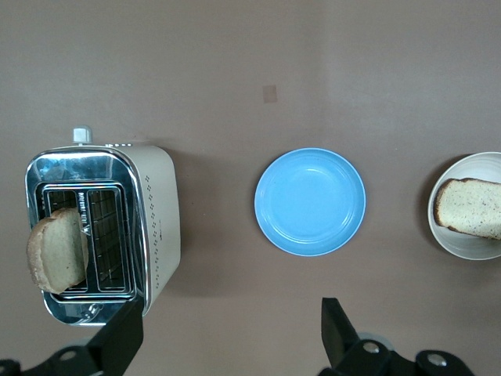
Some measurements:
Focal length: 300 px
If this photo were printed on thin paper and viewed from the front, which side would the toaster at [120, 187] be on, right or left?
left
To find the toasted slice at [58, 254] in a copy of this photo rotated 180 degrees, should you look on the left or right?
right
To push the toasted slice at [58, 254] off the farther of the photo's left and right edges, which side of it do I poke, left or right?
left
Scanning the camera image from right to left, does the toaster at [120, 187] show up earlier than the gripper?
no
